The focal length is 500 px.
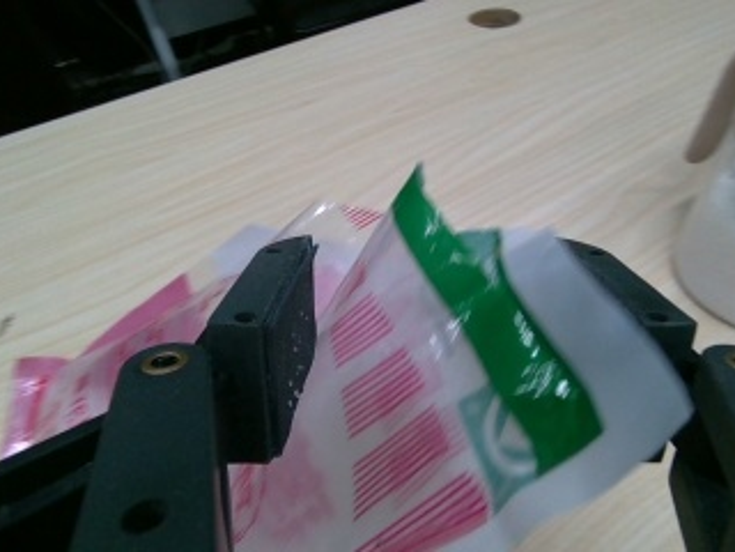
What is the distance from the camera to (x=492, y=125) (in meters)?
0.34

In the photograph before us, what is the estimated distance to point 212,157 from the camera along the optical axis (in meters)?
0.35

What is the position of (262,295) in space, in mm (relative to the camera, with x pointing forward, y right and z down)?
(84, -17, 3)

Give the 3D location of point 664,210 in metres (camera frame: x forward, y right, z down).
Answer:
(0.269, 0.167, -0.037)

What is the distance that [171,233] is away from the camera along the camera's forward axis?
301 millimetres

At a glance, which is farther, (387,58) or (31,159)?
(387,58)

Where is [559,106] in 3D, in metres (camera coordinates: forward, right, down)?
(0.351, 0.139, -0.122)

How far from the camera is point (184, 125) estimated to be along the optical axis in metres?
0.39

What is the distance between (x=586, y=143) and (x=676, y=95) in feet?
0.31

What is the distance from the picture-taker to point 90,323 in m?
0.26

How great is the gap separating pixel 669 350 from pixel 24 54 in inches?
64.96

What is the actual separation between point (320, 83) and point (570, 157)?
212 mm

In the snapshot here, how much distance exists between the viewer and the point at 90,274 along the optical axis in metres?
0.28

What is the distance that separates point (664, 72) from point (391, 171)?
9.32 inches

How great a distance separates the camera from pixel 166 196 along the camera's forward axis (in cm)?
32.6

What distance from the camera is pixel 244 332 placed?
0.08m

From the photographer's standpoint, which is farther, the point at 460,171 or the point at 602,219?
the point at 460,171

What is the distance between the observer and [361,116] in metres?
0.37

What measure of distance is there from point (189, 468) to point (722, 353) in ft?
0.24

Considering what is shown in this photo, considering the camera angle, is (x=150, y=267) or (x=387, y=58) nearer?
(x=150, y=267)

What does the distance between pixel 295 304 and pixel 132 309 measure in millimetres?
205

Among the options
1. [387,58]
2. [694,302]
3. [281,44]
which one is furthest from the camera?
[281,44]

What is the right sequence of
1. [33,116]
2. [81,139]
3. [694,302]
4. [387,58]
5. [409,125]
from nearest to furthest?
1. [694,302]
2. [409,125]
3. [81,139]
4. [387,58]
5. [33,116]
